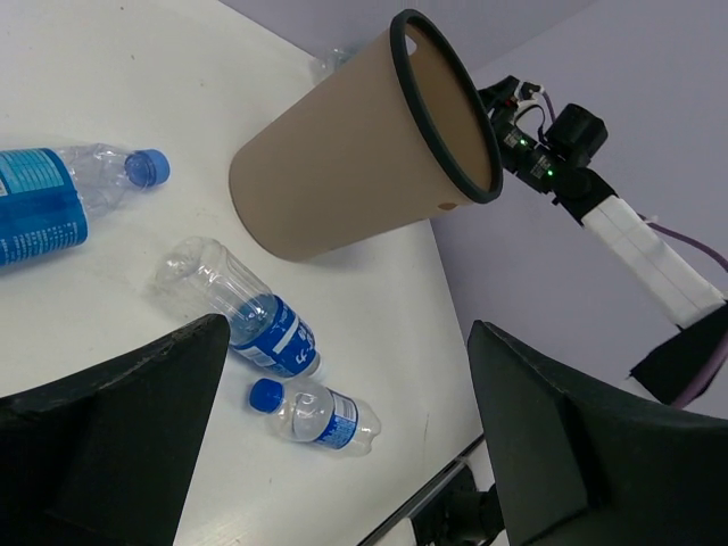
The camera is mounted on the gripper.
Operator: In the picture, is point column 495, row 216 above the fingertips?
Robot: Yes
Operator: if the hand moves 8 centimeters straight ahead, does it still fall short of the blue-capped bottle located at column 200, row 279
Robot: Yes
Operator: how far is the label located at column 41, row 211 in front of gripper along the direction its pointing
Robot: 134 millimeters
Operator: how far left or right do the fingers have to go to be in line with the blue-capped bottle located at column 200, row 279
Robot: 127 millimeters to the left
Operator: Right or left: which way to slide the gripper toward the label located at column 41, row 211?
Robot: Left
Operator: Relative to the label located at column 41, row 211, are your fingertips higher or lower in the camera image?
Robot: Lower
